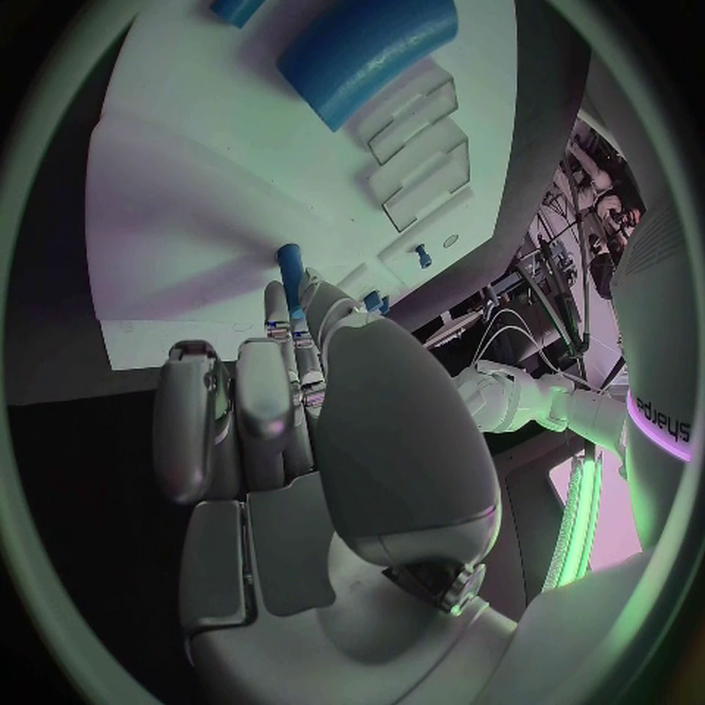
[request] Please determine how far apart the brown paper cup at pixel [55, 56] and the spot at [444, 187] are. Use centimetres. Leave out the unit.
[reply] Not visible.
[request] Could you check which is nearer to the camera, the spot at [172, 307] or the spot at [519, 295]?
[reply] spot at [172, 307]
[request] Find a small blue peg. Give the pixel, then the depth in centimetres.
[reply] [288, 263], 12.1cm
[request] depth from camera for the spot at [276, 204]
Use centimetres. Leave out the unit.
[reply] 10.3
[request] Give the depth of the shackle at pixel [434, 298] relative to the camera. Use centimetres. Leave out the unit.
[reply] Shackle not found.
